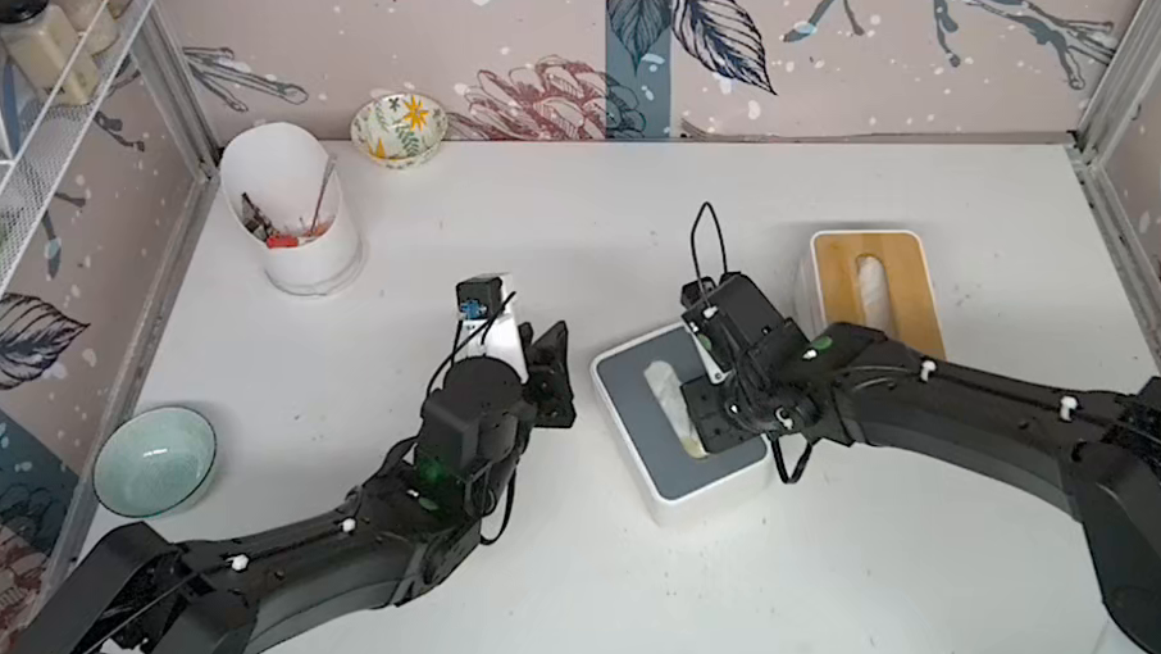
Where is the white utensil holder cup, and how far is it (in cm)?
(282, 181), 101.8 cm
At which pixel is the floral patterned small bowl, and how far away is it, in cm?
(391, 128), 122.7 cm
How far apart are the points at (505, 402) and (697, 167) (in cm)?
60.6
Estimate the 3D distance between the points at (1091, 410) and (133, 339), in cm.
100.9
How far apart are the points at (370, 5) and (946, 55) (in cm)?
73.0
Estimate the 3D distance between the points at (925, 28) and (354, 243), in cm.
75.2
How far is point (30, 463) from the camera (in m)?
0.909
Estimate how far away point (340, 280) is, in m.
1.067
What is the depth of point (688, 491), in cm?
85.3
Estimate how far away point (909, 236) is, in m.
0.998
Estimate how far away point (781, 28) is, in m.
1.173
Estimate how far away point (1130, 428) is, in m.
0.513
